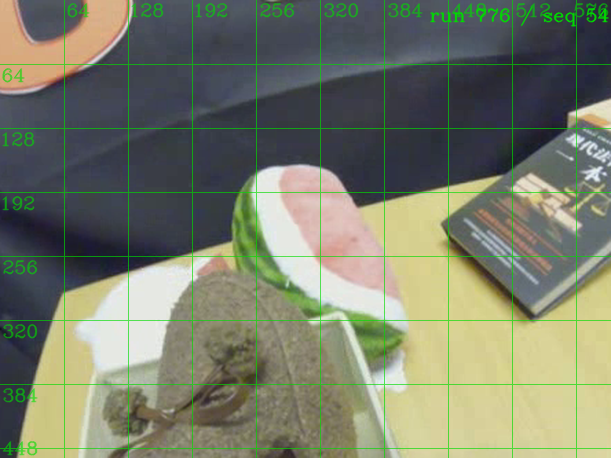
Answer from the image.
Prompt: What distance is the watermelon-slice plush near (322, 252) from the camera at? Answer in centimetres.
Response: 40.7 centimetres

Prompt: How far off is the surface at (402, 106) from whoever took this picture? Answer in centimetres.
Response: 71.1 centimetres

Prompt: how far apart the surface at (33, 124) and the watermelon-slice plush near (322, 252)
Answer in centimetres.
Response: 57.0 centimetres

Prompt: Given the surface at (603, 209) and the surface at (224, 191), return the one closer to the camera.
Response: The surface at (603, 209)

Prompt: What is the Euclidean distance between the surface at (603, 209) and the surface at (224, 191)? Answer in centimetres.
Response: 57.7 centimetres

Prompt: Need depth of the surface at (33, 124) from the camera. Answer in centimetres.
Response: 61.8 centimetres

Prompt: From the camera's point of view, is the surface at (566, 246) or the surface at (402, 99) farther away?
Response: The surface at (402, 99)

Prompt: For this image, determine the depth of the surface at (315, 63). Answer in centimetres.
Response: 65.6 centimetres

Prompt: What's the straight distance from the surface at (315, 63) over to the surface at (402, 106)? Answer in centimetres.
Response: 16.8 centimetres

